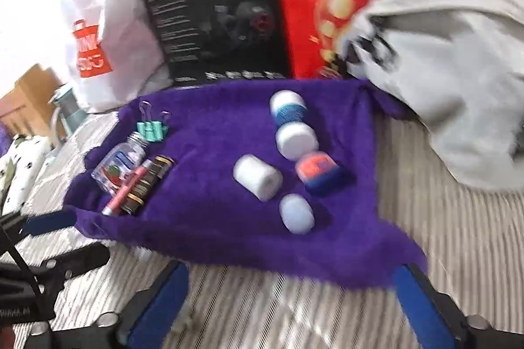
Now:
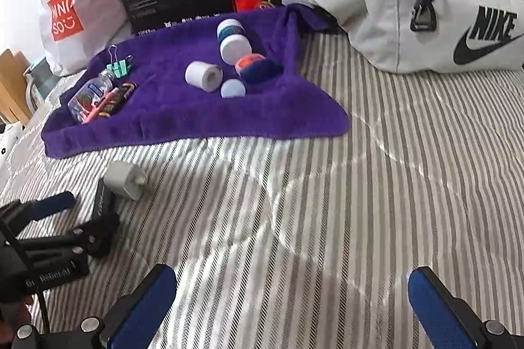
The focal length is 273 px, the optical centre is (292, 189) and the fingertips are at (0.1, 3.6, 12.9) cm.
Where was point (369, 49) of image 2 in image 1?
[456, 163]
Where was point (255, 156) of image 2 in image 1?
[321, 309]
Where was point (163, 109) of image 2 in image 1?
[213, 235]
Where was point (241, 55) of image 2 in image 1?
[304, 152]
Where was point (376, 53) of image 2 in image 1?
[464, 170]
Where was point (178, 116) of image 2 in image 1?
[231, 248]
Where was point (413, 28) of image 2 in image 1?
[512, 152]
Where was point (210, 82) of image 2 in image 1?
[266, 188]
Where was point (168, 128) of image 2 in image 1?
[217, 254]
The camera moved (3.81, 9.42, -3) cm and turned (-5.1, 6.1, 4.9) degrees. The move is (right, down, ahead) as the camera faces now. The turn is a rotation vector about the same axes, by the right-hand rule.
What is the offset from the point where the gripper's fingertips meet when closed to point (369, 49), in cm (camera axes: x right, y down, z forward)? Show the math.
Same point in image 1: (456, 163)
Lens distortion: too large to triangulate
Depth by eye: about 26.1 cm
Right of the camera: about 8.3 cm
Down from the camera: about -15.2 cm
Offset = (right, down, depth) - fingertips = (8.3, -15.2, 26.1) - (0.1, 3.6, 12.9) = (8.2, -18.8, 13.2) cm
Is that point where the fingertips would close? no
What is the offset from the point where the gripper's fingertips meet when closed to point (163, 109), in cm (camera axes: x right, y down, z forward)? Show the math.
Same point in image 1: (213, 235)
Lens distortion: too large to triangulate
Depth by eye: about 21.6 cm
Right of the camera: about -11.4 cm
Down from the camera: about -7.1 cm
Offset = (right, down, depth) - fingertips = (-11.4, -7.1, 21.6) - (0.1, 3.6, 12.9) = (-11.5, -10.7, 8.7) cm
Is that point where the fingertips would close? no
